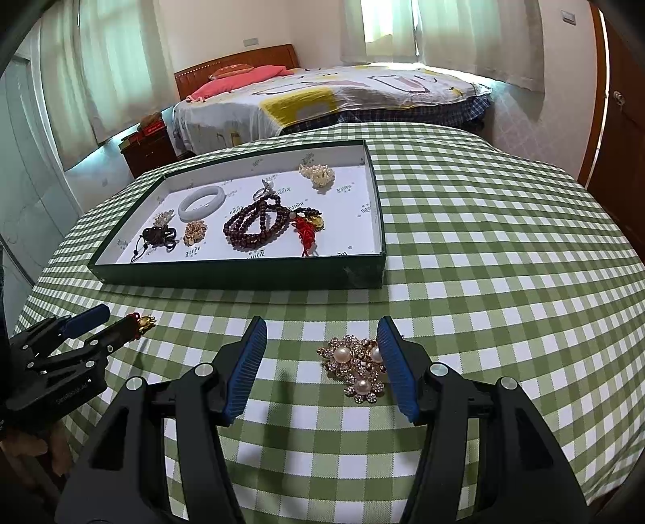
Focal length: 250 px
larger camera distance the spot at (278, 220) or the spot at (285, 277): The spot at (278, 220)
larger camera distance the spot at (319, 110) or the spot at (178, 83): The spot at (178, 83)
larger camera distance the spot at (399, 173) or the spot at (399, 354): The spot at (399, 173)
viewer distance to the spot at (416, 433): 4.1 inches
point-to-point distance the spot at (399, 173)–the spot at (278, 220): 6.6 inches
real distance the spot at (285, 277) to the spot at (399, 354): 4.1 inches
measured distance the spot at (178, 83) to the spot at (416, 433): 107.7 inches
